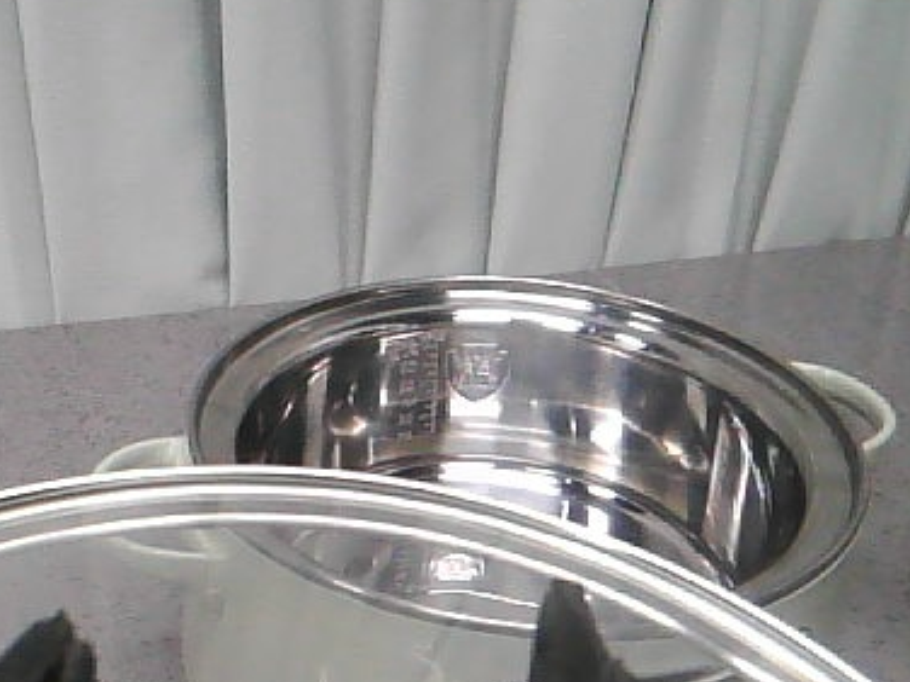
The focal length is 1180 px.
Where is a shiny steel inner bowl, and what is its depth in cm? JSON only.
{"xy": [589, 407], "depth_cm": 51.8}
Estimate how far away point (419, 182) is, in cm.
80.3
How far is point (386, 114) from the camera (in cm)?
76.4
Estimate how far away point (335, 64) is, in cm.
73.8
